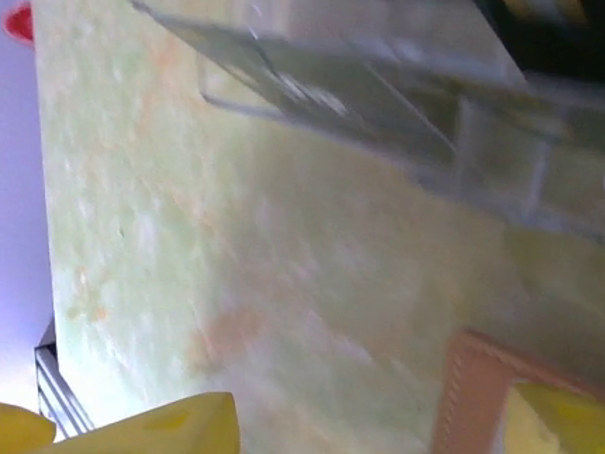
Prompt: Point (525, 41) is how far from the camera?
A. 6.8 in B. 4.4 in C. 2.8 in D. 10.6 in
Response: C

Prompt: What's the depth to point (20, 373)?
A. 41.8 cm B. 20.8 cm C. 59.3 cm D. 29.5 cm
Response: C

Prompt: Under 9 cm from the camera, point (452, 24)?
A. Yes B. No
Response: B

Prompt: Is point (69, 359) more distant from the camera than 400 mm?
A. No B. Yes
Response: B

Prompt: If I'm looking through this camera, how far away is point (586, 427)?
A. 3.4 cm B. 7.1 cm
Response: B

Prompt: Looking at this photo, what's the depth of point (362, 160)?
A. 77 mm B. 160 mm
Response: B

